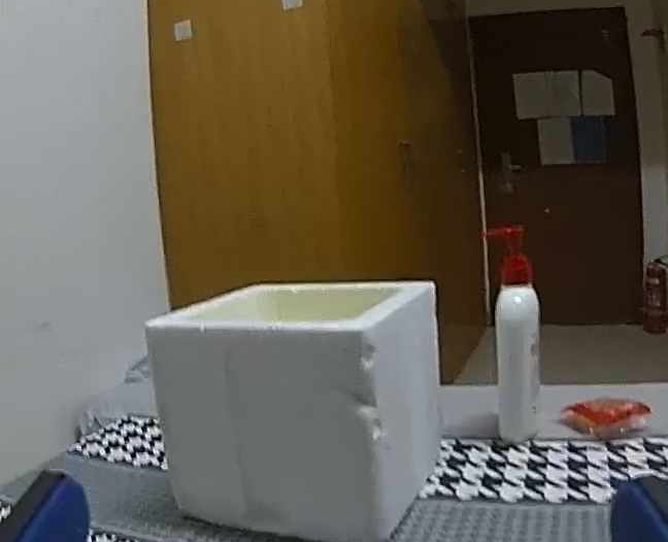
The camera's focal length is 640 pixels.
[request] The surface at 499,27 is how far from the camera in feet?
[reply] 12.6 ft
[request] The surface at 624,53 is how far from the camera in feet?
[reply] 11.7 ft
[request] The surface at 550,325 is how far from the camera in feet?
[reply] 13.1 ft
